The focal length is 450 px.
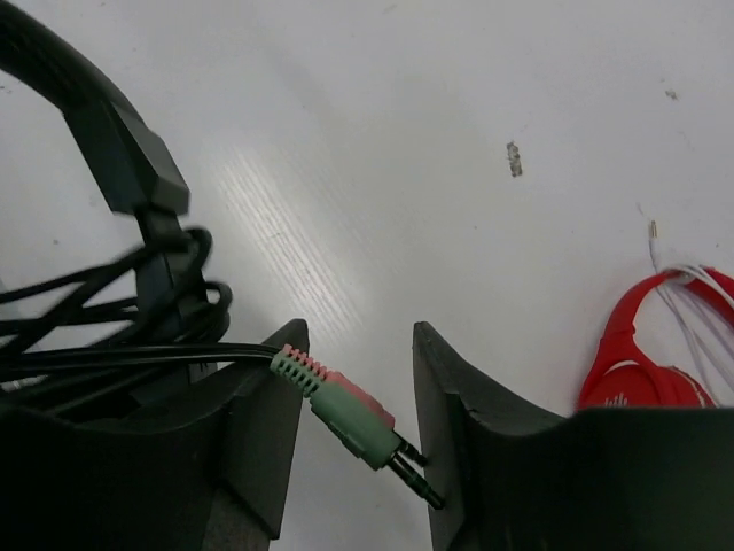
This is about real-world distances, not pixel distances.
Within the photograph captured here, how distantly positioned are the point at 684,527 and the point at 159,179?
0.108 m

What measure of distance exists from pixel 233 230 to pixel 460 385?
291 mm

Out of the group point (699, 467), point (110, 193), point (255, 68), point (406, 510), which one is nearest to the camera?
point (699, 467)

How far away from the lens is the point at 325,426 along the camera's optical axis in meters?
0.323

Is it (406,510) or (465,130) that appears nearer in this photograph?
(406,510)

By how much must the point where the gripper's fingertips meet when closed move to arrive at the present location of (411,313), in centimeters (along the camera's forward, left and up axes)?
(19.5, -3.2, -1.3)

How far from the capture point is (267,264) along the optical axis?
34.3cm

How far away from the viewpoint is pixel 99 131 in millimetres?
99

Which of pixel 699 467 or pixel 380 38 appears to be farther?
pixel 380 38

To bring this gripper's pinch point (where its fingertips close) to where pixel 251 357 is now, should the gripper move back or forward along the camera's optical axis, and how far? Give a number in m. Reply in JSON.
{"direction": "back", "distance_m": 0.044}

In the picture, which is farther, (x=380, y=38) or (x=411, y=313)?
(x=380, y=38)

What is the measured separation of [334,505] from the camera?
31.3 cm

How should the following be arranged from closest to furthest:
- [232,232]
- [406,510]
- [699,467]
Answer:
[699,467]
[406,510]
[232,232]

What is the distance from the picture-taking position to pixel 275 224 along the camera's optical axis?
350mm

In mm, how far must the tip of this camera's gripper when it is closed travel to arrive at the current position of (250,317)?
205

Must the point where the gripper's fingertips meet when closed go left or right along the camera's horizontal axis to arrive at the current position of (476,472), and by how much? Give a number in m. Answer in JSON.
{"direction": "right", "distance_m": 0.017}

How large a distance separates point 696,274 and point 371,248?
0.247 m

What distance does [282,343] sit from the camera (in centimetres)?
11.7

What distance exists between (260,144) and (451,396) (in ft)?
1.062

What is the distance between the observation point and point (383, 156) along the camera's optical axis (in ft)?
1.208

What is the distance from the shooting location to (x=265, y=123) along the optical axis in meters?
0.365

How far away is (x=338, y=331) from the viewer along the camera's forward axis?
337 millimetres

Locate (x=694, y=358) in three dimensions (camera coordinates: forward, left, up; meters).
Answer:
(0.355, -0.253, -0.069)

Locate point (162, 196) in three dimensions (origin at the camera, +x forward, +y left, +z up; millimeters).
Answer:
(104, 50, 17)

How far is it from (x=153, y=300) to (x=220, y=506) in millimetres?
57

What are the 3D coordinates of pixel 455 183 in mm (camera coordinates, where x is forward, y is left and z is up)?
(369, -64, 73)

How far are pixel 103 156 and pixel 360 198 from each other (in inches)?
10.53
